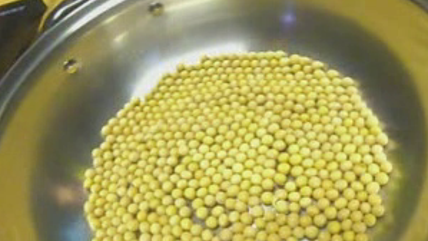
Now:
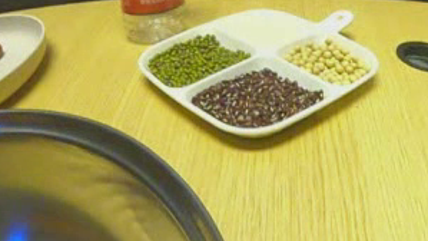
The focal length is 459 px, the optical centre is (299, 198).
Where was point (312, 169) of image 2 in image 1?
out of view
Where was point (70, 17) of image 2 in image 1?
out of view
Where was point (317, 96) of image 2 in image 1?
out of view
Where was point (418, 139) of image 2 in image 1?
out of view
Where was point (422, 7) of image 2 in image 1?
out of view
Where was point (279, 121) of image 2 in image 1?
out of view
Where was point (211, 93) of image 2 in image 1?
out of view
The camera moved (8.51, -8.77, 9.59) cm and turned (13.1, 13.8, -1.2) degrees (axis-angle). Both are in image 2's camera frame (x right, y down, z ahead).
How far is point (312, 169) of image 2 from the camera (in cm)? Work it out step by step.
In image 1: out of view, so can't triangulate
Depth: about 28.2 cm
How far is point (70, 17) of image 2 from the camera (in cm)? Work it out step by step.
In image 1: out of view, so can't triangulate
Depth: about 44.8 cm
